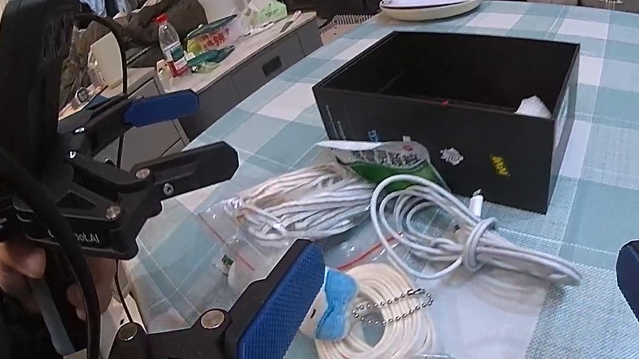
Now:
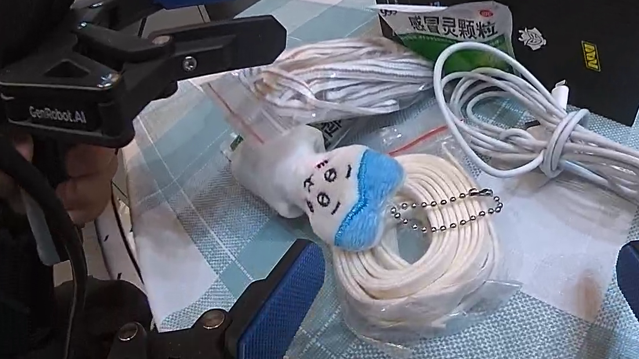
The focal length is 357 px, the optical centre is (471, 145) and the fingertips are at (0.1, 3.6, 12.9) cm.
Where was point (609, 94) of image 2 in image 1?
[522, 191]
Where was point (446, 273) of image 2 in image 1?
[398, 351]
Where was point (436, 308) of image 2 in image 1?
out of view
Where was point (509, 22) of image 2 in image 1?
[427, 154]
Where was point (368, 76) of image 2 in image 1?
[324, 205]
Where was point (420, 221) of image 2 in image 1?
[376, 316]
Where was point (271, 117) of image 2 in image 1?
[255, 247]
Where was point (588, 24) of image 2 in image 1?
[493, 142]
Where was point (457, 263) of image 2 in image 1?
[405, 343]
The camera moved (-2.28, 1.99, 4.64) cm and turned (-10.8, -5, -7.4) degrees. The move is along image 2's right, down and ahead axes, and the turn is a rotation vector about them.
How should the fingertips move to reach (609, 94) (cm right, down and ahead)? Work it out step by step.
Match in image 1: (522, 191)
Lens distortion: too large to triangulate
Estimated depth ≈ 17.8 cm
Right of the camera ≈ 7.3 cm
Down from the camera ≈ -2.7 cm
From the fingertips = (right, down, depth) - fingertips = (7.3, -2.7, 17.8) - (0.1, 3.6, 12.9) = (7.2, -6.3, 4.9) cm
Between the fingers? no
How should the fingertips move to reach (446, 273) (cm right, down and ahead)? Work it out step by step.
Match in image 1: (398, 351)
Lens distortion: too large to triangulate
Estimated depth ≈ 11.2 cm
Right of the camera ≈ -0.8 cm
Down from the camera ≈ 4.2 cm
From the fingertips = (right, down, depth) - fingertips = (-0.8, 4.2, 11.2) - (0.1, 3.6, 12.9) = (-0.9, 0.6, -1.7) cm
Between the fingers? yes
